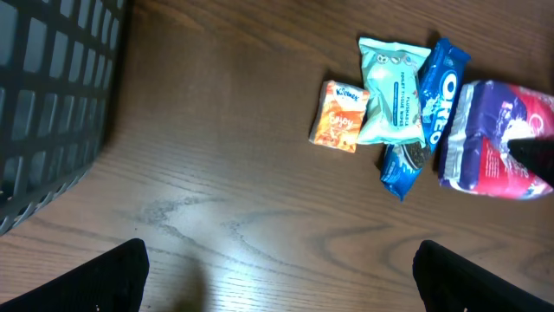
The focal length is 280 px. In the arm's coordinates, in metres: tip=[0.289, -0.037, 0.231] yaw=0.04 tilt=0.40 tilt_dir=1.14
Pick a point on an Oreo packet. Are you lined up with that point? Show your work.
Oreo packet: at (407, 156)
Going straight down, the gripper lands at: (239, 164)
Offset right in the picture ≈ 0.196 m
Offset up in the picture ≈ 0.011 m
Picture right, in the arm's axes = (cos(yaw), sin(yaw)) = (cos(0.04), sin(0.04)) = (0.999, 0.040)
Picture up, in the arm's axes = (-sin(yaw), cos(yaw)) = (-0.040, 0.999)
Move = offset right × picture right + offset up × picture up = 0.196 × (0.999, 0.040) + 0.011 × (-0.040, 0.999) = (0.195, 0.019) m
New position = tip + move = (0.289, -0.037) + (0.195, 0.019) = (0.484, -0.018) m
Distance to move = √(0.195² + 0.019²) = 0.196 m
Lined up (within 0.02 m)? 0.196 ≥ 0.02, so no
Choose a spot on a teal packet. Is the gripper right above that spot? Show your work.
Teal packet: at (393, 60)
Going straight down, the gripper lands at: (239, 164)
Offset right in the picture ≈ 0.167 m
Offset up in the picture ≈ 0.119 m
Picture right, in the arm's axes = (cos(yaw), sin(yaw)) = (cos(0.04), sin(0.04)) = (0.999, 0.040)
Picture up, in the arm's axes = (-sin(yaw), cos(yaw)) = (-0.040, 0.999)
Move = offset right × picture right + offset up × picture up = 0.167 × (0.999, 0.040) + 0.119 × (-0.040, 0.999) = (0.162, 0.126) m
New position = tip + move = (0.289, -0.037) + (0.162, 0.126) = (0.451, 0.089) m
Distance to move = √(0.162² + 0.126²) = 0.205 m
Lined up (within 0.02 m)? 0.205 ≥ 0.02, so no
